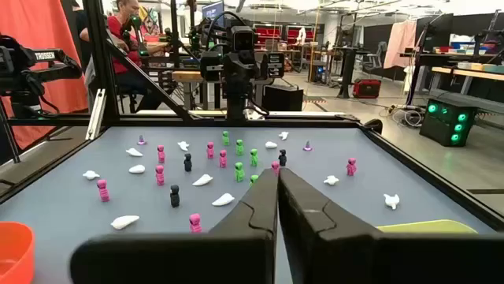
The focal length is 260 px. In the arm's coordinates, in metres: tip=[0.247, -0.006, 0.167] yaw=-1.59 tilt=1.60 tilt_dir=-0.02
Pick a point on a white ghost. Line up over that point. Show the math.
White ghost: pixel (123, 221)
Where the gripper would land: below the image
Gap right in the image ≈ -0.175 m
Gap up in the image ≈ 0.190 m
Image right, in the arm's axes = (cos(yaw), sin(yaw)) = (cos(-1.59), sin(-1.59)) = (-0.019, -1.000)
Image up, in the arm's axes = (-sin(yaw), cos(yaw)) = (1.000, -0.019)
Move = gap right × image right + gap up × image up = -0.175 × (-0.019, -1.000) + 0.190 × (1.000, -0.019) = (0.193, 0.171) m
Target = tip + move = (0.247, -0.006) + (0.193, 0.171) = (0.440, 0.165) m
Length of the move = √(0.193² + 0.171²) = 0.258 m
Lined up to begin with (within 0.02 m)? 0.258 ≥ 0.02, so no
